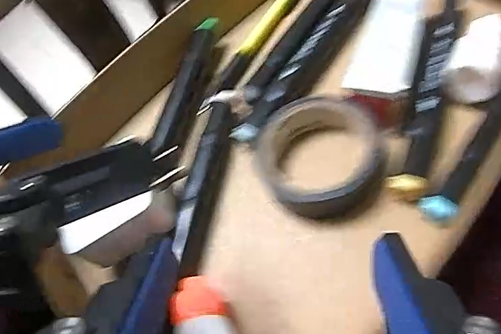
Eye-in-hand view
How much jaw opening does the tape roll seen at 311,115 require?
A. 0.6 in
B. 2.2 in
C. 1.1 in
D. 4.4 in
B
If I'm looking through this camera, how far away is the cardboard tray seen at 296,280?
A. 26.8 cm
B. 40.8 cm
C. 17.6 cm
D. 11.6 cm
C
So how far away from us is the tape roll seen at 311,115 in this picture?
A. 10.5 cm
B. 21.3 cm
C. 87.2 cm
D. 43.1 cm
B
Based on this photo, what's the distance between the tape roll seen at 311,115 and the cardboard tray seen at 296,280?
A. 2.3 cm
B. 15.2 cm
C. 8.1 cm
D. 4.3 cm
C
